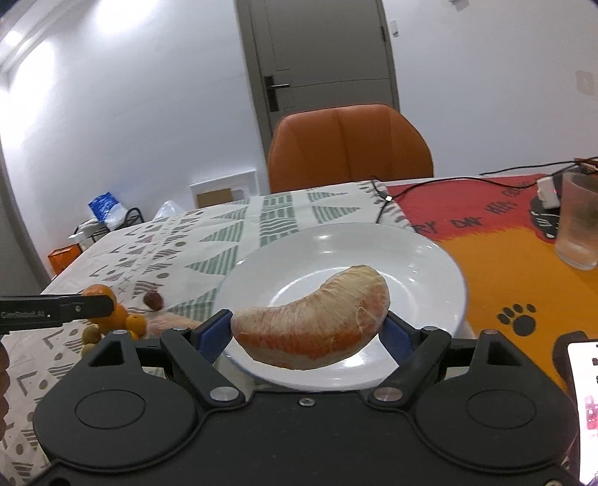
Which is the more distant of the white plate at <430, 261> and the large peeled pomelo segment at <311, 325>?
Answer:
Probably the white plate.
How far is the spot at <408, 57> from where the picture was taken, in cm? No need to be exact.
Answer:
The spot at <408, 57> sits about 119 cm away.
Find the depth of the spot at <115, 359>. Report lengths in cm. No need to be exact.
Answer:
Somewhere near 7 cm.
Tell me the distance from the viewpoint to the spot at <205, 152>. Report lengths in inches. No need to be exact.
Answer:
It's about 65 in away.
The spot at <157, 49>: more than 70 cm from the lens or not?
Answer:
Yes
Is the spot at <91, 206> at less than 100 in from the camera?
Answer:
Yes
